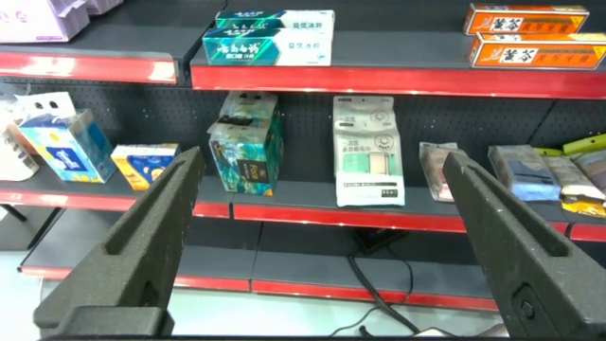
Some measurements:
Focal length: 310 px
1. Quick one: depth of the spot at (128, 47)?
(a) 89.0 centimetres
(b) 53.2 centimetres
b
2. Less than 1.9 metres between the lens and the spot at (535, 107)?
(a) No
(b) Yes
b
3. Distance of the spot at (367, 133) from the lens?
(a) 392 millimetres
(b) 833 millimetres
b
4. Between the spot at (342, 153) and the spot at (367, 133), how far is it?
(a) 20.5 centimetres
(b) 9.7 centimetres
b
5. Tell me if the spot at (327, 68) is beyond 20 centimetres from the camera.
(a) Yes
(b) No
a
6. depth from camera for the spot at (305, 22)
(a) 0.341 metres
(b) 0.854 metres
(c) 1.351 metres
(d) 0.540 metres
d
